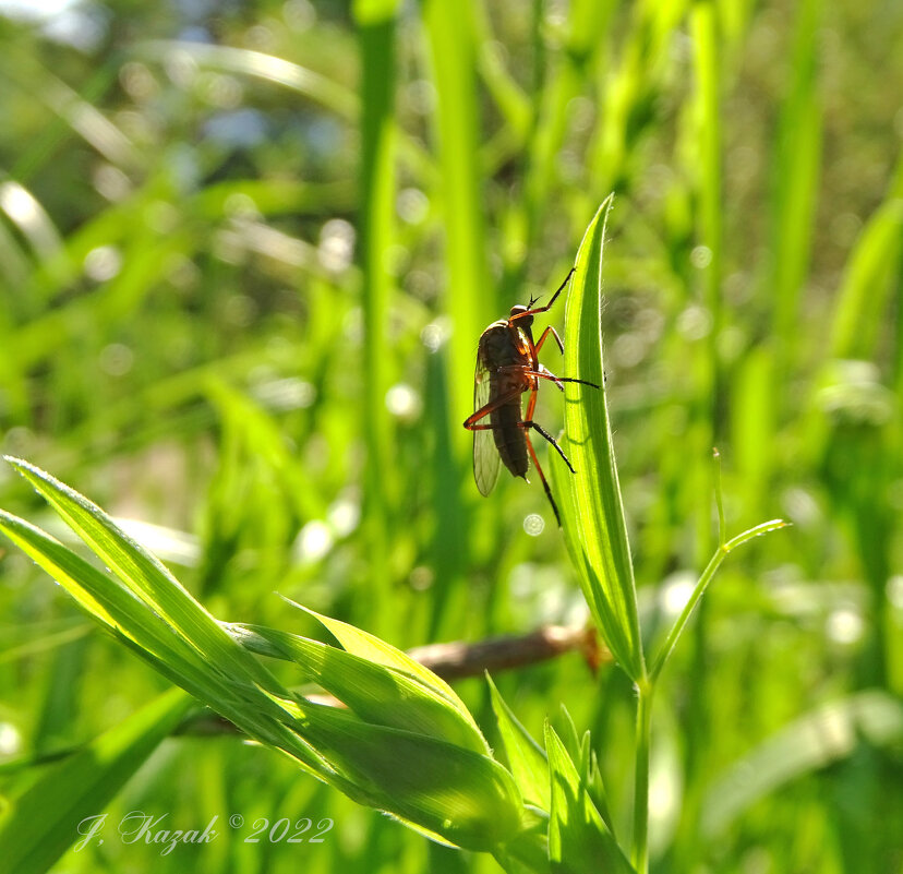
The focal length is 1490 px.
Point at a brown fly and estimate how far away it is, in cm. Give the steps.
Pixel: (505, 396)
Endpoints: (488, 492), (520, 304)
Size in pixels = sqrt((520 - 488)**2 + (492 - 304)**2) = 191 px
True size ~ 1.1 cm
Depth = focal length * true size / size in pixels = 1490 * 1.1 / 191 = 8.6 cm
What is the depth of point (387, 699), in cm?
5.5
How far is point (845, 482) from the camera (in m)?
0.114
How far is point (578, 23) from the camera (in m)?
0.096
